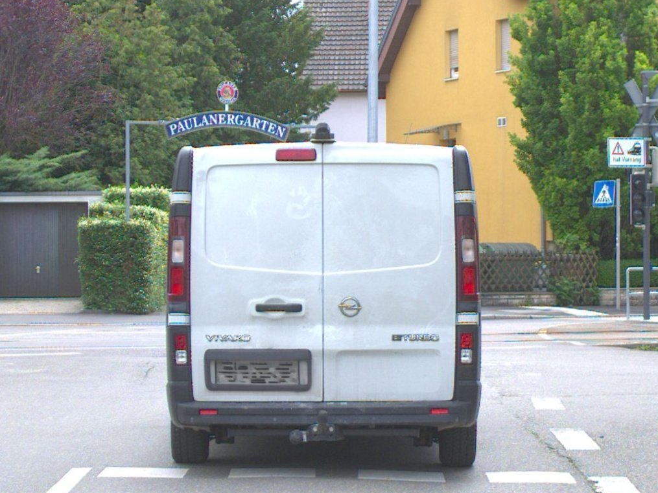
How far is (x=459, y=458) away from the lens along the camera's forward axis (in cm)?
1299

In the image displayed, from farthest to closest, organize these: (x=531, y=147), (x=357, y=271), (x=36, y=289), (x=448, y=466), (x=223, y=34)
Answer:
(x=223, y=34), (x=531, y=147), (x=36, y=289), (x=448, y=466), (x=357, y=271)

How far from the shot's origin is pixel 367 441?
12.4 m

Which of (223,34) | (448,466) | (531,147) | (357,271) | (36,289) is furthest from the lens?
(223,34)

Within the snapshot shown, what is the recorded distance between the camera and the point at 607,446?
1493 centimetres

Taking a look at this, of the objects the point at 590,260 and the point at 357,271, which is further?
the point at 590,260

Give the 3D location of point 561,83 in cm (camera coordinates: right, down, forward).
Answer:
(544, -381, 5216)

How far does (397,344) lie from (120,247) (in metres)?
34.0

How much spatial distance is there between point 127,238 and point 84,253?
5.53 m

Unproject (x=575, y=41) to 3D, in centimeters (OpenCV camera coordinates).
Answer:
(581, -478, 5227)

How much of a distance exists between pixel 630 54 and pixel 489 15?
23.3 ft

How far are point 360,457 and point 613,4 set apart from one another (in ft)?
127

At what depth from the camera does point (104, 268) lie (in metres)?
45.9

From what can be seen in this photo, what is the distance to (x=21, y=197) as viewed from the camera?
51.1 metres

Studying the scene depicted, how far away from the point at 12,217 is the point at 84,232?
170 cm

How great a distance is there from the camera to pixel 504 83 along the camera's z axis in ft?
186

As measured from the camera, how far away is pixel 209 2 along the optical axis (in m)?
62.3

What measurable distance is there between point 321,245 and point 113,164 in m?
46.9

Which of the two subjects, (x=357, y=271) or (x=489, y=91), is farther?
(x=489, y=91)

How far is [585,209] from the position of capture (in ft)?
170

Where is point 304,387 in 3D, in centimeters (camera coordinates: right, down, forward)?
(-14, 79, 1248)

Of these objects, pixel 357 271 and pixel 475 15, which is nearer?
pixel 357 271

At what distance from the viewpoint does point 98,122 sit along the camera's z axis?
60402 millimetres
